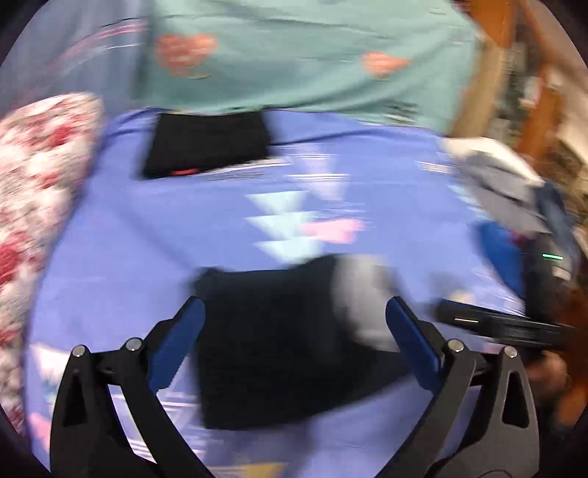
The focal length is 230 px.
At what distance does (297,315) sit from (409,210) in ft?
1.072

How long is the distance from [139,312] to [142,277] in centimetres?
4.8

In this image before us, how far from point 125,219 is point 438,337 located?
39.2 centimetres

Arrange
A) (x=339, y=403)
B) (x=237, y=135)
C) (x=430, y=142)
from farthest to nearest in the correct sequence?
(x=430, y=142) → (x=237, y=135) → (x=339, y=403)

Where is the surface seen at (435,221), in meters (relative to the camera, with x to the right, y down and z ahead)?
(0.299, -0.027, 0.408)

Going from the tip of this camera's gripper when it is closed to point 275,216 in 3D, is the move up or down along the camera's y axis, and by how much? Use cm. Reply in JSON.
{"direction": "up", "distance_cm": 6.1}

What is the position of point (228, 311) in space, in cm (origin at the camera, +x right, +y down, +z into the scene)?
(-6.7, 8.0, 21.8)

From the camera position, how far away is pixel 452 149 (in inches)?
26.04

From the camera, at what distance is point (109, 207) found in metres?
0.289

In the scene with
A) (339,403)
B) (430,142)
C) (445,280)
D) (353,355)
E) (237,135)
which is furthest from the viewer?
(430,142)

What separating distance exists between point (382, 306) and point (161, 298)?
0.267m

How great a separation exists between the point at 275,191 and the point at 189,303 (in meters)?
0.300

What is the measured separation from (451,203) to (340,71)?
1.576 ft

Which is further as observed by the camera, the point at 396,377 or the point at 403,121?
the point at 403,121

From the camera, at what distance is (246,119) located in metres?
0.432

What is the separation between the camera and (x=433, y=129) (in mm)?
769

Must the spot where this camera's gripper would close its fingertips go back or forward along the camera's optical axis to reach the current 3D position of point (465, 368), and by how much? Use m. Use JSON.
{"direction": "back", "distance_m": 0.081}

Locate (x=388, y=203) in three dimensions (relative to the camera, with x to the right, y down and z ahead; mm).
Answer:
(187, -61, 416)

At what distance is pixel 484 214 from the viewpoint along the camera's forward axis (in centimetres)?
49.3

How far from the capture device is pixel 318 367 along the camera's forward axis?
194 mm

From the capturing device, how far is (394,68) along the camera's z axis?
54.0 centimetres

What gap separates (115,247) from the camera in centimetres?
25.3

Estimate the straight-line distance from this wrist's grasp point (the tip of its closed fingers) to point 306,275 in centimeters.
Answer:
13.7

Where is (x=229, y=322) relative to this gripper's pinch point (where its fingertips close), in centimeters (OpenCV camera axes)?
(-6.4, 5.4, 8.0)

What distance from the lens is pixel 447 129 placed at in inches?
30.90

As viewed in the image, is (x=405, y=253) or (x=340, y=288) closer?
(x=340, y=288)
